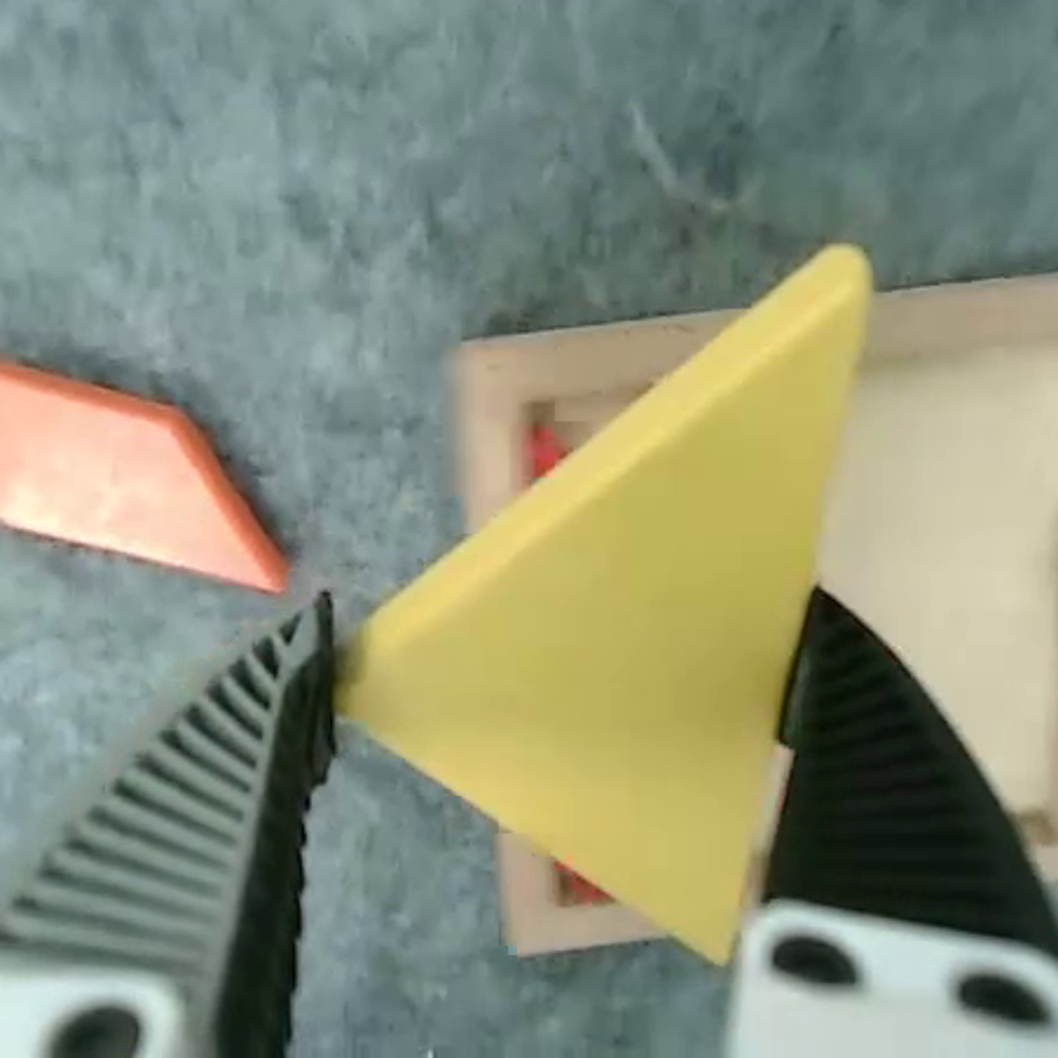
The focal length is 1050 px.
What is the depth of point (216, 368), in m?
0.171
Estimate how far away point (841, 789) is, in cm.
9.2
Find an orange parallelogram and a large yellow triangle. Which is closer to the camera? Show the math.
Orange parallelogram: pixel (83, 462), depth: about 16.7 cm
Large yellow triangle: pixel (633, 612), depth: about 10.8 cm
Depths: 10.8 < 16.7
Closer: large yellow triangle
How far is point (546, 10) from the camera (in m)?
0.154
